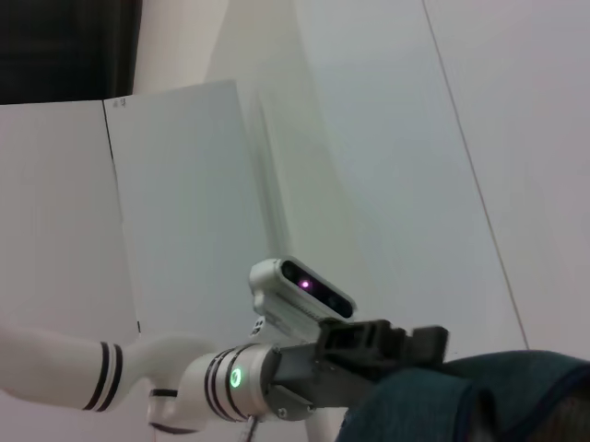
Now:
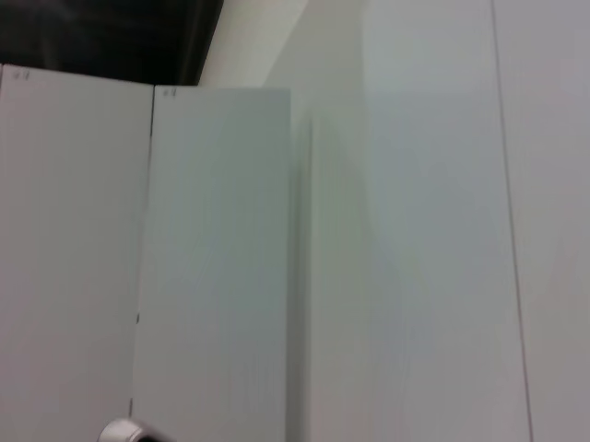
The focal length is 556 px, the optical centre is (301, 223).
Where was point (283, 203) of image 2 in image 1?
[250, 187]
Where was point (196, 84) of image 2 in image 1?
[131, 93]
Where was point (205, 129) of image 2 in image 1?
[161, 131]
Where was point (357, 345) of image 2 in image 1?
[348, 296]
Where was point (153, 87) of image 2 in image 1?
[102, 102]
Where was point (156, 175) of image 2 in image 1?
[123, 184]
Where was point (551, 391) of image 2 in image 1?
[523, 282]
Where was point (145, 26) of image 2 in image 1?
[65, 45]
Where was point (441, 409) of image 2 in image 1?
[434, 326]
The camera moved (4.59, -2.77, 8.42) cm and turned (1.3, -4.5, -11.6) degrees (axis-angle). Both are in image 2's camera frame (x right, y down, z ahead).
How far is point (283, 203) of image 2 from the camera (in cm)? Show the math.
Same point in image 1: (250, 187)
Lens distortion: small
Corrected for the turn = (250, 187) rotated by (-1.3, 4.5, 11.6) degrees = (301, 195)
Shift in x = 301 − 283 = 18 px
Pixels from centre = 301 − 301 = 0 px
Depth = (focal length × move right − pixels from centre × move ahead) ÷ shift = (556 × 4.59 − 0 × 8.42) ÷ 18 = (2552.04 − 0) ÷ 18 = 2552.04 ÷ 18 = 141.8 cm
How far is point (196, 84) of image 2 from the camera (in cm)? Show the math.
Same point in image 1: (131, 93)
Lens distortion: small
Corrected for the turn = (131, 93) rotated by (-1.3, 4.5, 11.6) degrees = (206, 82)
Shift in x = 206 − 196 = 10 px
Pixels from centre = 206 − 301 = -95 px
Depth = (focal length × move right − pixels from centre × move ahead) ÷ shift = (556 × 4.59 − (-95) × 8.42) ÷ 10 = (2552.04 − (-799.9)) ÷ 10 = 3351.94 ÷ 10 = 335.2 cm
